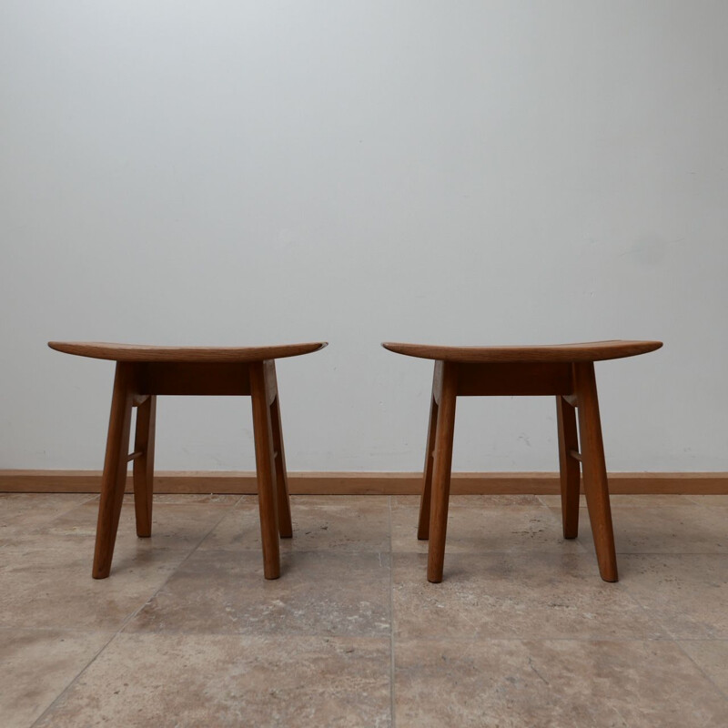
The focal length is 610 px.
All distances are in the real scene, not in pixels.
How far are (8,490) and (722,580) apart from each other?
2375 millimetres

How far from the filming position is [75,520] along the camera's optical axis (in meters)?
1.96

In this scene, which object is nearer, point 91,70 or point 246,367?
point 246,367

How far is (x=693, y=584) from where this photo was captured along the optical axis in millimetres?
1440

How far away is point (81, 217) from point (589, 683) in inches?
87.4

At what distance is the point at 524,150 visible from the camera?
2256 mm

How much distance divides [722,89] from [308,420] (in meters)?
1.95

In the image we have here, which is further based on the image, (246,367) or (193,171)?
(193,171)

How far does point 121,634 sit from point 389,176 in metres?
1.72

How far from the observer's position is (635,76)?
2.24 metres

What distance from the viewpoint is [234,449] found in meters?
2.33

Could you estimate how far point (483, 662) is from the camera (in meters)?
1.07

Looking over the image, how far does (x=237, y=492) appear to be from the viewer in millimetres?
2303

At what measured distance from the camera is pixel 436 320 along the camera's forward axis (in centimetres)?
227

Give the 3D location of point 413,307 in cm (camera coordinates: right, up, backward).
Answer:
(18, 21, -227)

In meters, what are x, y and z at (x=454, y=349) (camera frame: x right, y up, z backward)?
(0.20, 0.03, -1.35)

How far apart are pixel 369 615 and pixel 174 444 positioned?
131 centimetres

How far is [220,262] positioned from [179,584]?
4.08 feet

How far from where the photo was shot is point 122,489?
5.09 feet

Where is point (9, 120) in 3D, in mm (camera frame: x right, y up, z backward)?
(-1336, 918, -2314)
